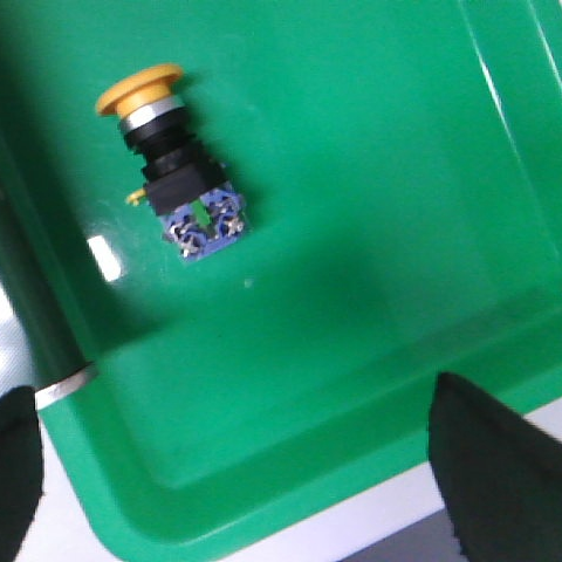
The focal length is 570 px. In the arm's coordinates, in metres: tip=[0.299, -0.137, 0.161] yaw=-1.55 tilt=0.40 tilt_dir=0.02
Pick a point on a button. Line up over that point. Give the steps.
Button: at (171, 164)
Spot straight below the gripper: (240, 350)
Error right in the image: about -0.025 m
Error up in the image: about 0.080 m
Image right, in the arm's axes = (cos(yaw), sin(yaw)) = (cos(-1.55), sin(-1.55)) = (0.021, -1.000)
Image up, in the arm's axes = (-sin(yaw), cos(yaw)) = (1.000, 0.021)
Move = error right * image right + error up * image up = -0.025 * (0.021, -1.000) + 0.080 * (1.000, 0.021) = (0.079, 0.027) m
New position = tip + move = (0.299, -0.137) + (0.079, 0.027) = (0.378, -0.110) m
Distance to move = sqrt(0.079^2 + 0.027^2) = 0.083 m
Already lined up (within 0.02 m)? 0.083 >= 0.02, so no
